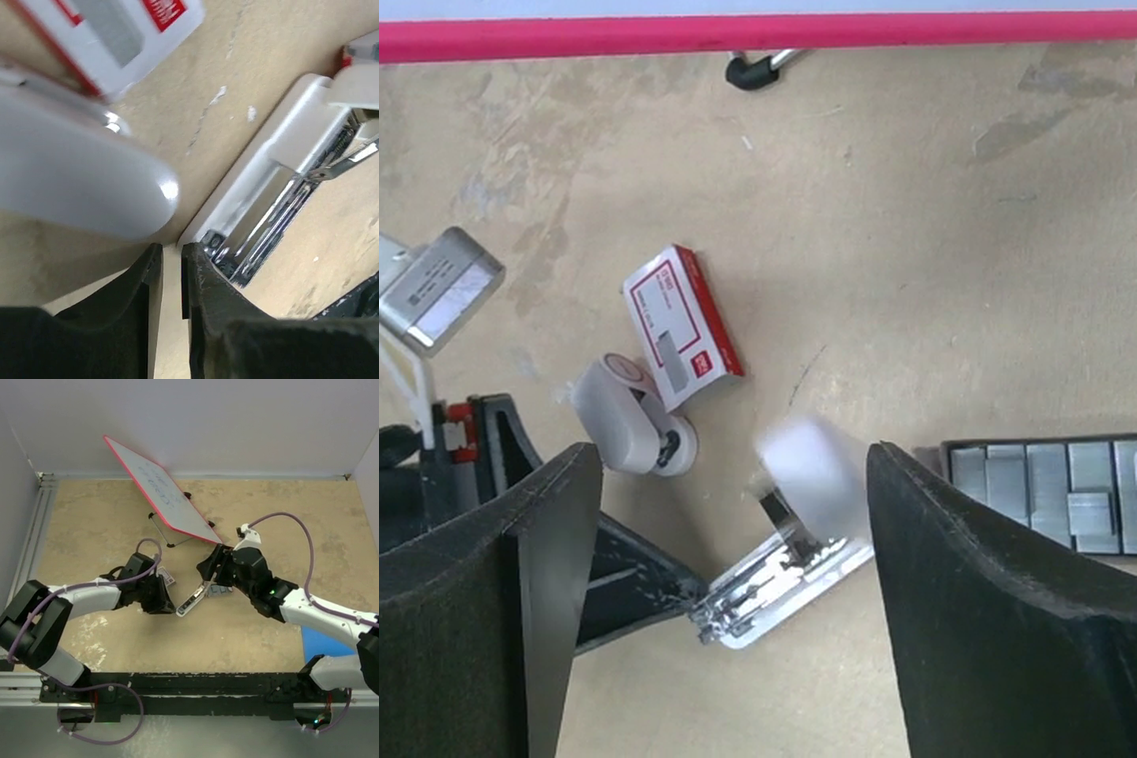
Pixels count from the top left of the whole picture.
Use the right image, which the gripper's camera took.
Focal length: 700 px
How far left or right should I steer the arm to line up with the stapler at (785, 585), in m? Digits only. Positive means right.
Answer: 0.019
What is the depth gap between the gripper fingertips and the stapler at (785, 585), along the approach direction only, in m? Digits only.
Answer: 0.027
